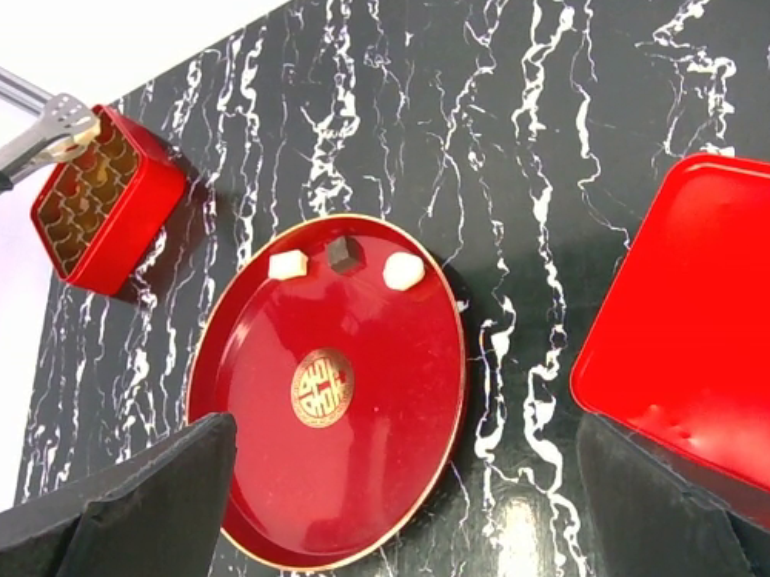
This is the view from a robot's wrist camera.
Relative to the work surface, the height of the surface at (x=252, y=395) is 0.0 cm.
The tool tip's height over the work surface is 27.8 cm.
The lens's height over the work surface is 40.4 cm.
